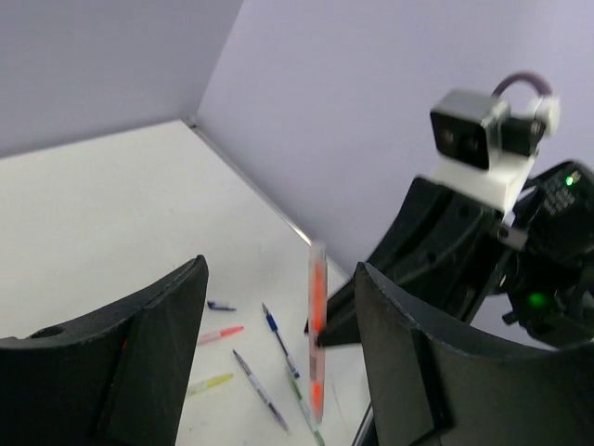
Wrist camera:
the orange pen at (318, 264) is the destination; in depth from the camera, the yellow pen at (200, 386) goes closer
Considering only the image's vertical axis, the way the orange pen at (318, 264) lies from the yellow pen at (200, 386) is up.
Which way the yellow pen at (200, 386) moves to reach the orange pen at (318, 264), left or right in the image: right.
